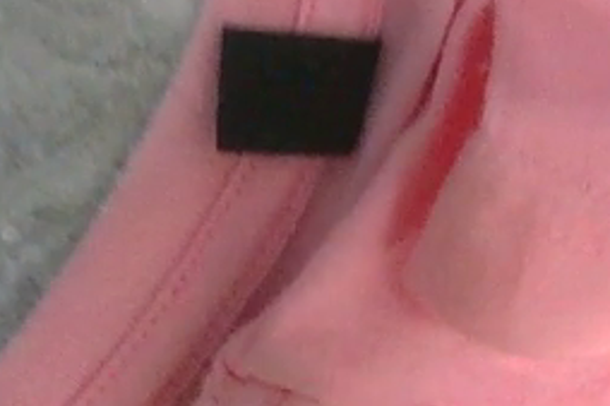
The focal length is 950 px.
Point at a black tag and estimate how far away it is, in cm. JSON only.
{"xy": [298, 90], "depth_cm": 12.0}
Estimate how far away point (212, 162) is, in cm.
12.0
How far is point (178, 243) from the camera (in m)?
0.121
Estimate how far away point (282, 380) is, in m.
0.122
